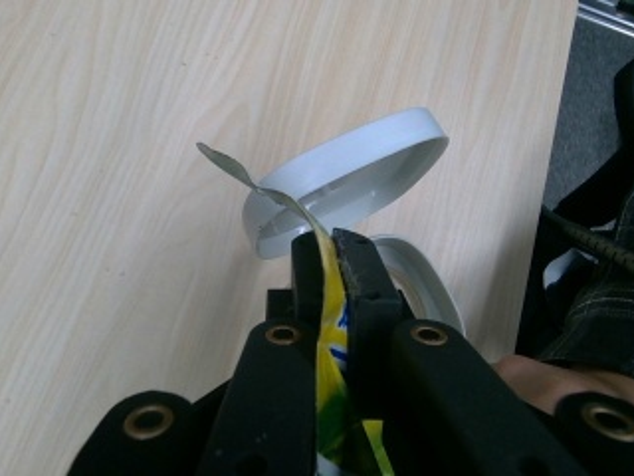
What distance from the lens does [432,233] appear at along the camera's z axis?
31.9cm

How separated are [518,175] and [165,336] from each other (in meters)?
0.28

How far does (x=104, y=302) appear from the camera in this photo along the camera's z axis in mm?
274

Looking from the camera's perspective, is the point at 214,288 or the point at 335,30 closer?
the point at 214,288

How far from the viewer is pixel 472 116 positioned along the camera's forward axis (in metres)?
0.34

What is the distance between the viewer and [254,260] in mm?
295

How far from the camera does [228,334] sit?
0.28 m

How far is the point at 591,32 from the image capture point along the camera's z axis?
1187 millimetres

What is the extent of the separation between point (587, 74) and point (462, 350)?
136.3 cm

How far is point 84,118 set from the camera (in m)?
0.30

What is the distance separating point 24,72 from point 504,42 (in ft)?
1.23

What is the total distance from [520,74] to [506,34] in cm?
3.7

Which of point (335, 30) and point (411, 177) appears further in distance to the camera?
point (335, 30)

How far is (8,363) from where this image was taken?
258 millimetres

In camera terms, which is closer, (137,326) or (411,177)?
(411,177)

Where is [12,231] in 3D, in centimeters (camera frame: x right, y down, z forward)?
(-20.3, -0.5, 27.4)

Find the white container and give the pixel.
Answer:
(347,179)

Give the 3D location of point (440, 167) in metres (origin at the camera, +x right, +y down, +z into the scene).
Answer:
(0.093, -0.053, 0.331)
